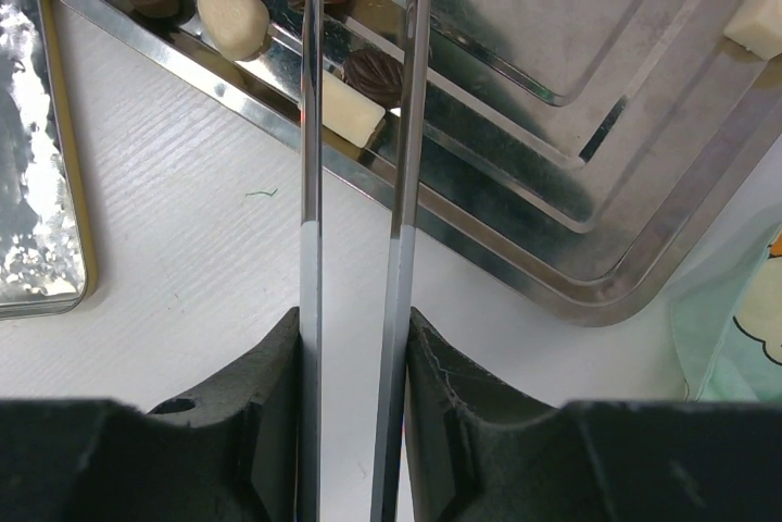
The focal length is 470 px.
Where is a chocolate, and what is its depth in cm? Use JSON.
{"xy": [373, 71], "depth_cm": 21.4}
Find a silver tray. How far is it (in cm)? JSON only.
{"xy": [609, 116], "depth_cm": 22.6}
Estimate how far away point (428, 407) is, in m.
0.073
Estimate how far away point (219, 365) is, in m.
0.255
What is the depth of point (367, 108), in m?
0.215
